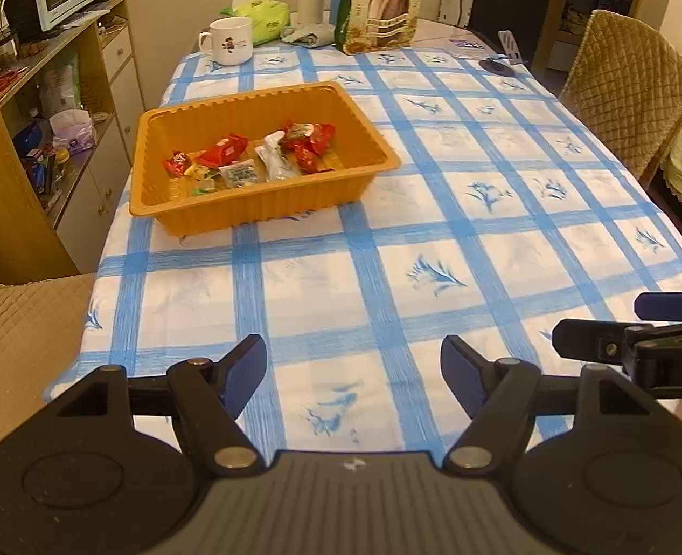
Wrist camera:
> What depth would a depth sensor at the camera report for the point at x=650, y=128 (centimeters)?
about 79.3 centimeters
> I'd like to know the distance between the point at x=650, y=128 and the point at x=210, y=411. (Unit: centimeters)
about 120.0 centimeters
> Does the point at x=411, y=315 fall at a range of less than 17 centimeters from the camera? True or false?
false
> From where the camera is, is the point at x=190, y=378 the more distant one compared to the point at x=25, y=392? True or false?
false
